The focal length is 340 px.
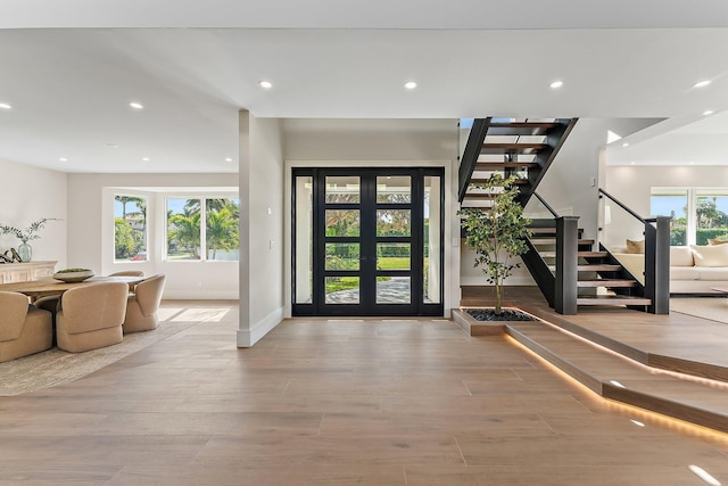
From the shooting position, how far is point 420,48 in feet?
8.56

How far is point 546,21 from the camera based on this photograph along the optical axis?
1923mm

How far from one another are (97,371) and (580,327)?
5023 mm

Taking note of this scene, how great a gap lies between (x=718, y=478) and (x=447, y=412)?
140cm

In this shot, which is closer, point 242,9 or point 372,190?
point 242,9

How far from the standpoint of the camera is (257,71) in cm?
298

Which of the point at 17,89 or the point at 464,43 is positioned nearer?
the point at 464,43

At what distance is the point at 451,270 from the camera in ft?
17.1

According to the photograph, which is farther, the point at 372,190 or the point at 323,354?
the point at 372,190

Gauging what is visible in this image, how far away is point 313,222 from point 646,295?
4796 mm

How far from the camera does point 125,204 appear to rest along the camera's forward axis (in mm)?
7473

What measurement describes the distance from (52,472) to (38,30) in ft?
9.44

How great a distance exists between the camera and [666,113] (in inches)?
158

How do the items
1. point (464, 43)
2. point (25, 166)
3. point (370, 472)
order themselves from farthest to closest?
1. point (25, 166)
2. point (464, 43)
3. point (370, 472)

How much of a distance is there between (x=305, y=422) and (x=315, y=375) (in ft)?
2.65

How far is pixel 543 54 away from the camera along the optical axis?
2.70 meters

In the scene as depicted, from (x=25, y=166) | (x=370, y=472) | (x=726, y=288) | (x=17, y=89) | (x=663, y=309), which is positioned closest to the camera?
(x=370, y=472)

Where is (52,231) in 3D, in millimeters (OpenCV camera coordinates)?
(-6182, -226, 6699)

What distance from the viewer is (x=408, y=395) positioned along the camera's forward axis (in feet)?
8.77

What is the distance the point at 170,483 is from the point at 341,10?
2636 mm

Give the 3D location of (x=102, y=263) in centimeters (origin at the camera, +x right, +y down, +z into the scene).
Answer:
(-543, 43, 701)

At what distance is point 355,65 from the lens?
9.37 feet

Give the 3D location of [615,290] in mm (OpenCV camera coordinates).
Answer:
(3734, 708, 4996)
